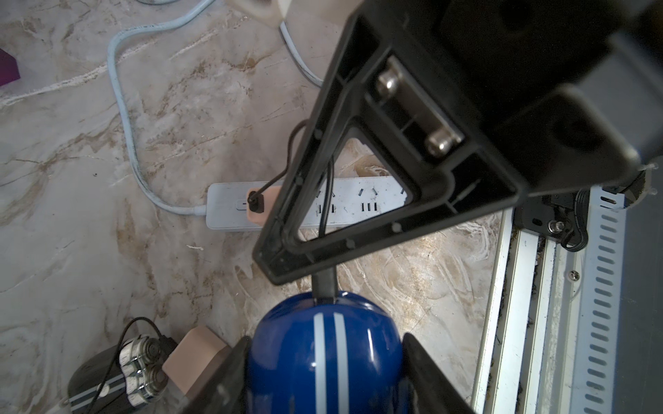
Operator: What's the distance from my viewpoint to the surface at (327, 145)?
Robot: Roughly 6.9 cm.
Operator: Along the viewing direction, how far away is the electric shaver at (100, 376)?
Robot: It's about 19.3 cm away.
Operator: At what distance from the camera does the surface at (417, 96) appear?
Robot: It's roughly 6.0 cm from the lens.
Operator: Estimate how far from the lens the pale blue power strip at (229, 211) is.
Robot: The depth is 22.3 cm.
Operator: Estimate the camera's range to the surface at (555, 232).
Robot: The depth is 24.1 cm.
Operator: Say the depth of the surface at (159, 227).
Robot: It's roughly 24.7 cm from the lens.
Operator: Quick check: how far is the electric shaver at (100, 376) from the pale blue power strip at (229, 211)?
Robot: My estimate is 16.4 cm.
